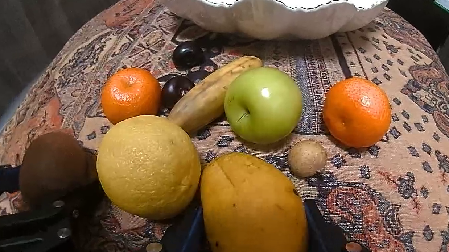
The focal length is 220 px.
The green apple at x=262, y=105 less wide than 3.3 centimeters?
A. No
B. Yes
A. No

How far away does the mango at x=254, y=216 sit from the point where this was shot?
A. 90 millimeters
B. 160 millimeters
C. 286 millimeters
A. 90 millimeters

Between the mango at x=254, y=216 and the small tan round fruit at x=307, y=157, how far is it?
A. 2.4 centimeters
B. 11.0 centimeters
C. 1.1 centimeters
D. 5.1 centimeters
D. 5.1 centimeters

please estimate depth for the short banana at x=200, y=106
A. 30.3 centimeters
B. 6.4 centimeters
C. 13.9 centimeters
C. 13.9 centimeters

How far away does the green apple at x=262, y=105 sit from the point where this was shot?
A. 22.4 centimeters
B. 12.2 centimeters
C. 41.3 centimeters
B. 12.2 centimeters

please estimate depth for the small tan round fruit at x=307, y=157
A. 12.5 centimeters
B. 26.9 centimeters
A. 12.5 centimeters

